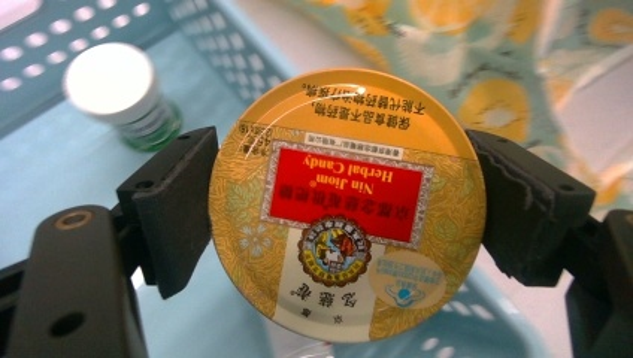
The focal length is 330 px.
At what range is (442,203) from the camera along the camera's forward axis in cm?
7.2

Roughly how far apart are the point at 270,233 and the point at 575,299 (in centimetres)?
6.3

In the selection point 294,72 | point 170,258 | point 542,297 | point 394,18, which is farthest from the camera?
point 542,297

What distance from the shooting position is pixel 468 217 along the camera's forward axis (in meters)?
0.072

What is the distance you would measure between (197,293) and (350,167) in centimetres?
15.4

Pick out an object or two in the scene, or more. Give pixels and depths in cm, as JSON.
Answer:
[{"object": "round yellow candy tin", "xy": [347, 203], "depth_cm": 7.4}, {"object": "white cap", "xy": [123, 93], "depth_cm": 15.7}]

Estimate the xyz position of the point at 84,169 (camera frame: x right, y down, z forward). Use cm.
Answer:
(-14.5, -0.6, 20.0)

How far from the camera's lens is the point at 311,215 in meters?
0.074

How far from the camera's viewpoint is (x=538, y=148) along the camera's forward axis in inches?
7.65

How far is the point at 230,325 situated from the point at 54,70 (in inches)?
7.51

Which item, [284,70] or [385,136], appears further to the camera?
[284,70]

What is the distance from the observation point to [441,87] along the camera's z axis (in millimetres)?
189

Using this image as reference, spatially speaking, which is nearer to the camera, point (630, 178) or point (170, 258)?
point (170, 258)

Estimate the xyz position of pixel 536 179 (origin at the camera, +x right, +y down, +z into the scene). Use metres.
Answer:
(0.046, 0.000, 0.067)

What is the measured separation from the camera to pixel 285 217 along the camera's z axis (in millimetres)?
75

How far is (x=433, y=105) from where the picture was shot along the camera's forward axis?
0.072 meters

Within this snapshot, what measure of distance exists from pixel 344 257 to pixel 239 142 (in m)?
0.036

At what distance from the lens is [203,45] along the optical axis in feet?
0.669
